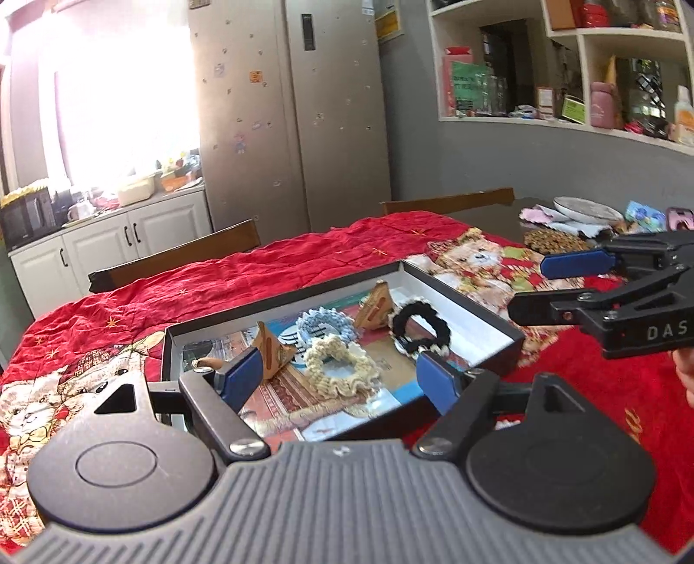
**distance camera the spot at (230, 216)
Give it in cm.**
137.2 centimetres

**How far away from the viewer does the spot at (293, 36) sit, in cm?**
116.6 centimetres

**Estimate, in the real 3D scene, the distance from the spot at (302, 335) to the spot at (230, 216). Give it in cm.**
118.0 centimetres

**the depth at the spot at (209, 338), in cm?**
35.8 centimetres

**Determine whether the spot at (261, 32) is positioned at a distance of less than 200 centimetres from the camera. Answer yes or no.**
Yes

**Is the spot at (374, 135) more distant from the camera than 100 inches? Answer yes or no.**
No

